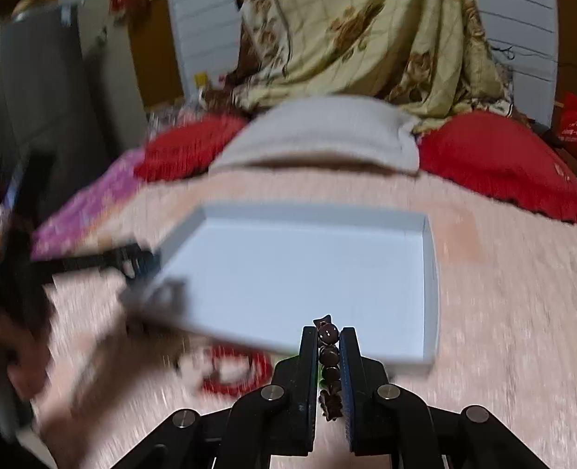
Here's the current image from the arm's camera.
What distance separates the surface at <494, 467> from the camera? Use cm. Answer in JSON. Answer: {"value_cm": 3.5}
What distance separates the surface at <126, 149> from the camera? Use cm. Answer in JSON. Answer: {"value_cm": 170.5}
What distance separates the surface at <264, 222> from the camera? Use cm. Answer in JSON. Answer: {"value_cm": 42.0}
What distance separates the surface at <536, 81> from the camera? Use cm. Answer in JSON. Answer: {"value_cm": 72.8}
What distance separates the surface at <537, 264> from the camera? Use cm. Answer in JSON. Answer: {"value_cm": 25.8}
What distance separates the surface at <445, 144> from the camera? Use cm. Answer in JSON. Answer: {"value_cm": 48.6}
